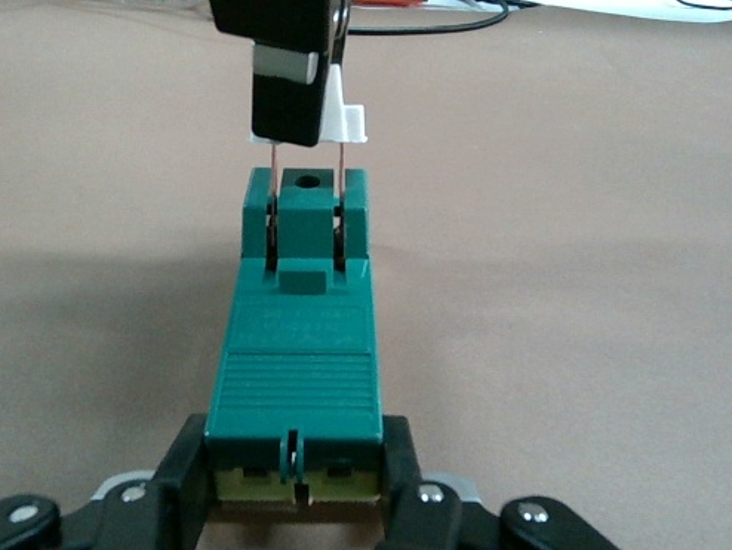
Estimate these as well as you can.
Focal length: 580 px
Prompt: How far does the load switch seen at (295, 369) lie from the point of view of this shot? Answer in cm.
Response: 15.1 centimetres.

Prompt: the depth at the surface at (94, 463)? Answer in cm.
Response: 16.0 centimetres.

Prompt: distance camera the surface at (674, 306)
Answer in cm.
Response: 22.8 centimetres.

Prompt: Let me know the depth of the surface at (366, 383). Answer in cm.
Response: 15.0 centimetres.

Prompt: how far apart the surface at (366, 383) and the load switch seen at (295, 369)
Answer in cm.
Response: 1.9 centimetres.

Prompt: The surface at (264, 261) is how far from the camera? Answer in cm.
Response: 18.4 centimetres.

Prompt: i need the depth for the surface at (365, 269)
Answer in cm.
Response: 18.4 centimetres.

